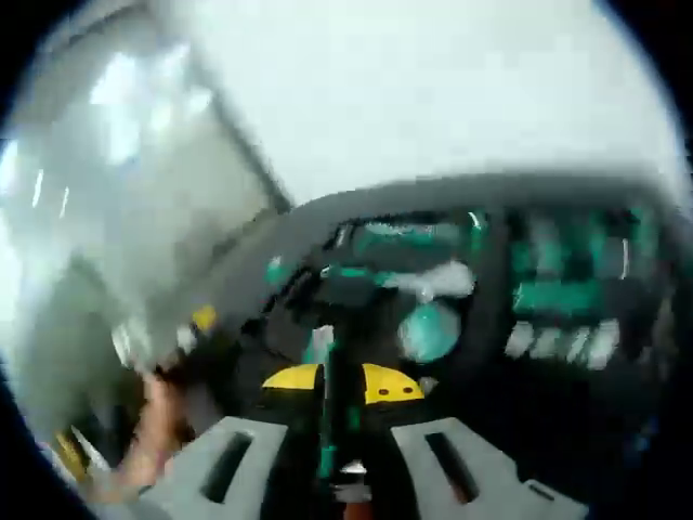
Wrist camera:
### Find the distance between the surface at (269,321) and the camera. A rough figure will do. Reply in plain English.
The estimated depth of the surface at (269,321) from the camera is 28 centimetres.

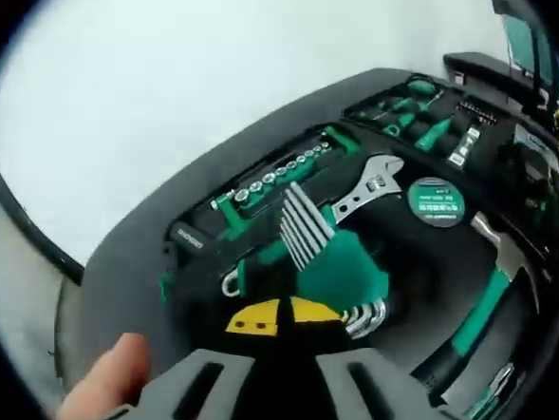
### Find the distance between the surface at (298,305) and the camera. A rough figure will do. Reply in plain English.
The estimated depth of the surface at (298,305) from the camera is 9 centimetres.

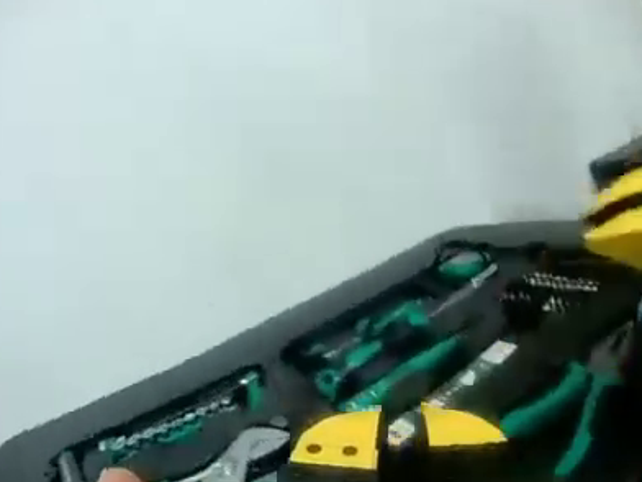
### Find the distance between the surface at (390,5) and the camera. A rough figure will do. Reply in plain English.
The estimated depth of the surface at (390,5) from the camera is 61 centimetres.

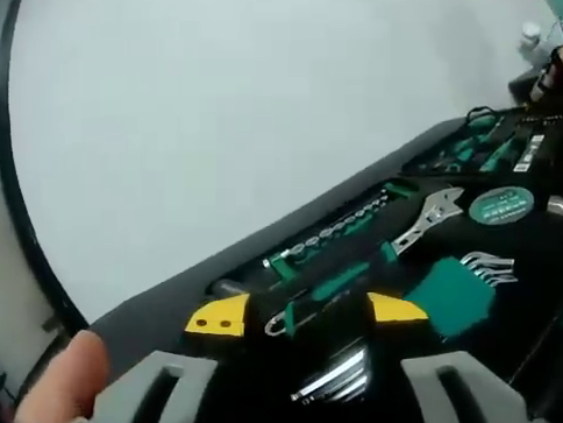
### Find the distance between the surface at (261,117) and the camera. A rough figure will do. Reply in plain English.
The estimated depth of the surface at (261,117) from the camera is 49 centimetres.

